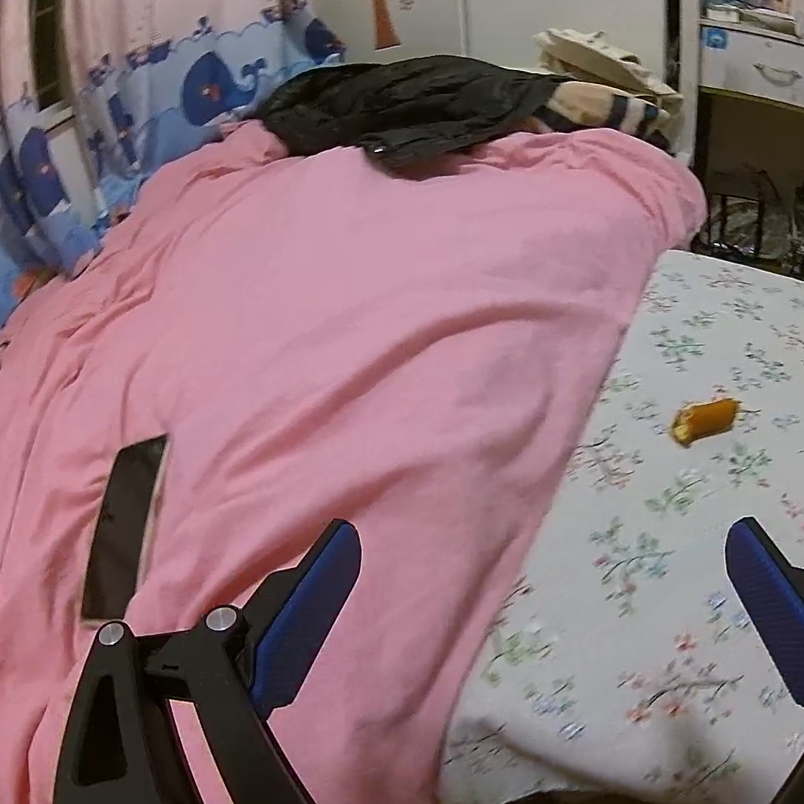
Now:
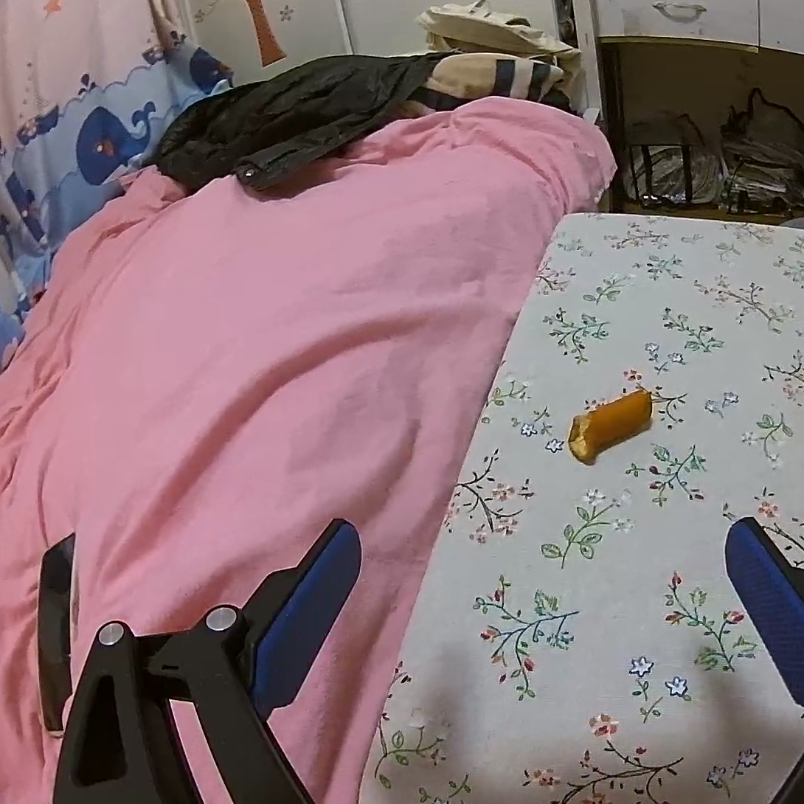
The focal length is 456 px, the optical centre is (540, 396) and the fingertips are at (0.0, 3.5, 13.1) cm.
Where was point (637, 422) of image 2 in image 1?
[723, 423]
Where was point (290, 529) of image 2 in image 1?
[453, 450]
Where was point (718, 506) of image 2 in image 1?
[779, 494]
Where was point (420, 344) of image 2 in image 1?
[555, 331]
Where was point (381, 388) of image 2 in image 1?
[527, 358]
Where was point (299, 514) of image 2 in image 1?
[462, 440]
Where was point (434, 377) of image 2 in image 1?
[565, 360]
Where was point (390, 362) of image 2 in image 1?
[533, 339]
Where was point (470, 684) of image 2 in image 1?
[583, 598]
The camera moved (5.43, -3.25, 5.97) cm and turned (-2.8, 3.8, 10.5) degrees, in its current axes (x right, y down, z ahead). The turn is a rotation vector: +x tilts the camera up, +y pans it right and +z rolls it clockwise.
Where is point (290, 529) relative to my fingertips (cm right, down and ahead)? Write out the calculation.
Match in image 1: (453, 450)
Lens distortion: too large to triangulate
Estimated depth: about 16.6 cm
Right of the camera: about -10.6 cm
Down from the camera: about 5.6 cm
From the fingertips = (right, down, depth) - fingertips = (-10.6, 5.6, 16.6) - (0.0, 3.5, 13.1) = (-10.6, 2.1, 3.5) cm
Between the fingers? no
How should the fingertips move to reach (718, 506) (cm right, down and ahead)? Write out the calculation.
Match in image 1: (779, 494)
Lens distortion: large, but it has little effect on this depth
Without the rotation = (779, 494) rotated by (2.8, -3.8, -10.5) degrees = (752, 428)
Disparity in y = 428 - 506 = -78 px
Pixels from centre = 428 - 396 = 32 px
Depth = (focal length * move down - pixels from centre * move ahead) / disparity = (456 * (-3.25) - 32 * 5.97) / (-78) = (-1482 - 191.04) / (-78) = -1673.04 / (-78) = 21.4 cm
Right of the camera: about 9.0 cm
Down from the camera: about 5.6 cm
From the fingertips = (right, down, depth) - fingertips = (9.0, 5.6, 21.4) - (0.0, 3.5, 13.1) = (9.0, 2.1, 8.3) cm
Between the fingers? no
